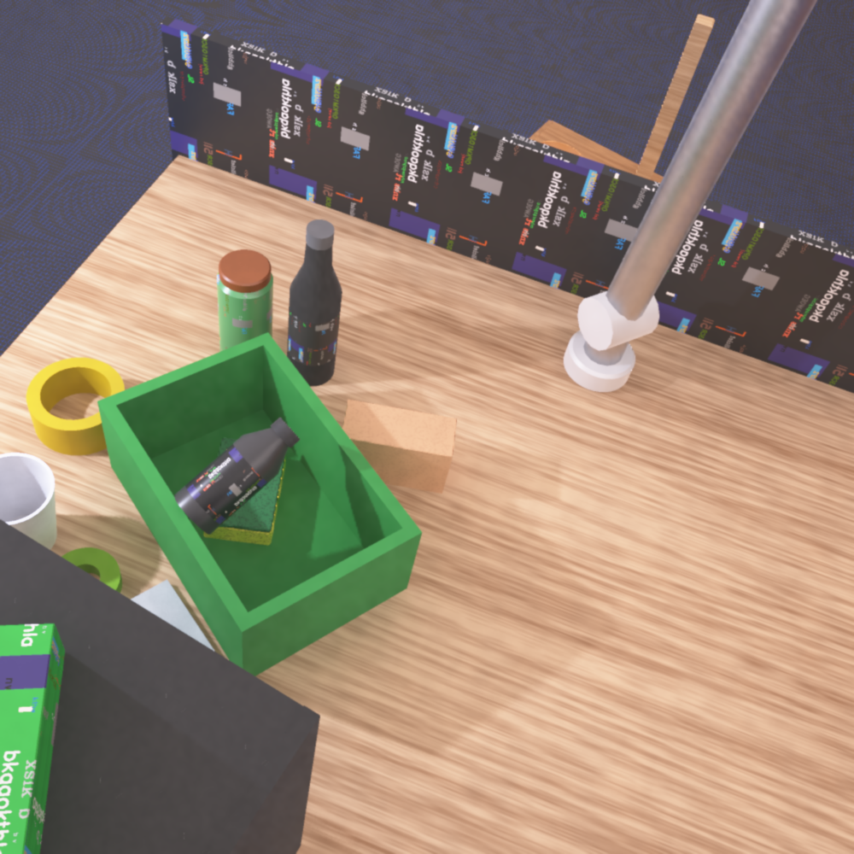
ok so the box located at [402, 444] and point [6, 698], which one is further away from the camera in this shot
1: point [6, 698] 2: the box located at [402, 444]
2
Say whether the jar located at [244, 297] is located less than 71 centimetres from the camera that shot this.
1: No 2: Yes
1
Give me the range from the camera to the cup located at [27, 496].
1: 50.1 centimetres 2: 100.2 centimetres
2
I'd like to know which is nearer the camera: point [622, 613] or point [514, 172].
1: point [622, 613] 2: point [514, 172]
1
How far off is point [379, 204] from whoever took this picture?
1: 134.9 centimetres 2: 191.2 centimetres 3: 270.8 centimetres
1
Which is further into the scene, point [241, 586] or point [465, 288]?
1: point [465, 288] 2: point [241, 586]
1
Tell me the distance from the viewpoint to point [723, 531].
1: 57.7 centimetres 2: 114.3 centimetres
2
